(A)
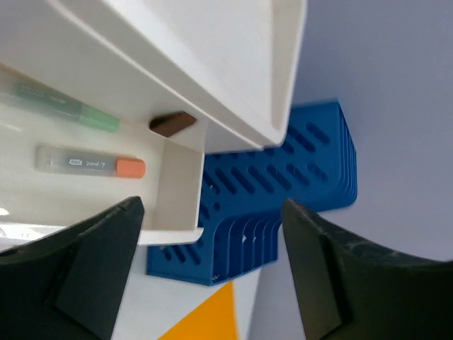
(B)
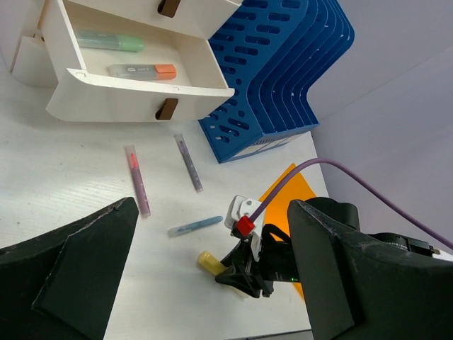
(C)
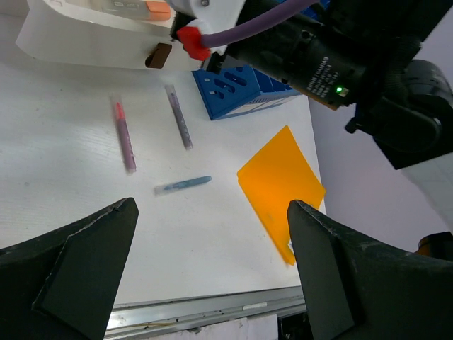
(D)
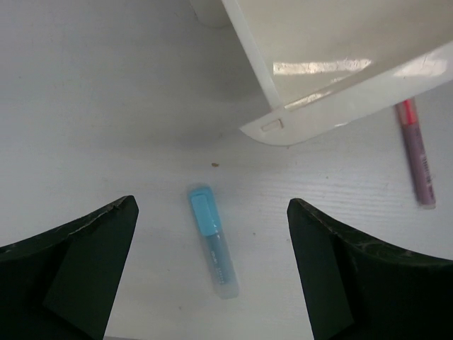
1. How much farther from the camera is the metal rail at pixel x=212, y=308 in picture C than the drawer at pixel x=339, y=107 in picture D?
34.7 centimeters
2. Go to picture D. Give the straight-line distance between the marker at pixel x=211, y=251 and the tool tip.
14.2 centimeters
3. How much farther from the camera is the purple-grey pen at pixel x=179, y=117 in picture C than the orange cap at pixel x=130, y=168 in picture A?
18.4 centimeters
